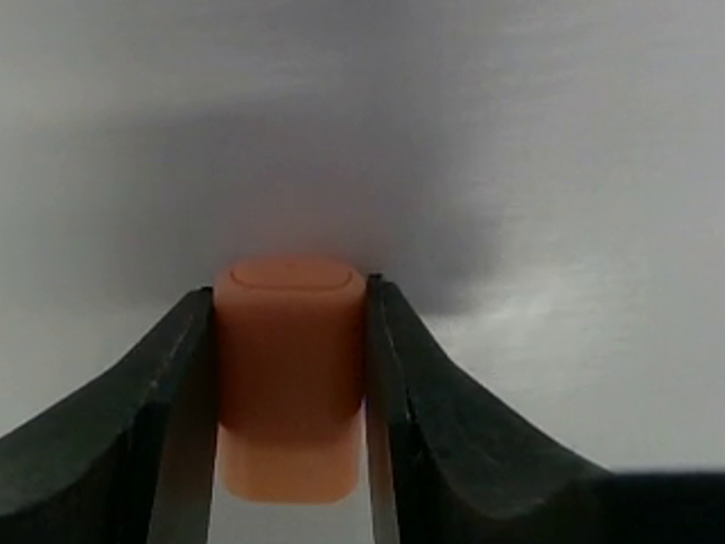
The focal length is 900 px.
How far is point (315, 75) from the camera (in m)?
0.14
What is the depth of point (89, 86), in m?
0.14
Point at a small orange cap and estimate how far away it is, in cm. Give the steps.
Location: (290, 373)
Edges: (290, 256), (290, 504)
Span in pixels = 504 − 256 = 248 px
Real span ≈ 3.8 cm
Distance = focal length × real span ÷ span in pixels = 900 × 3.8 ÷ 248 = 13.8 cm
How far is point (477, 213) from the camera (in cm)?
14.9
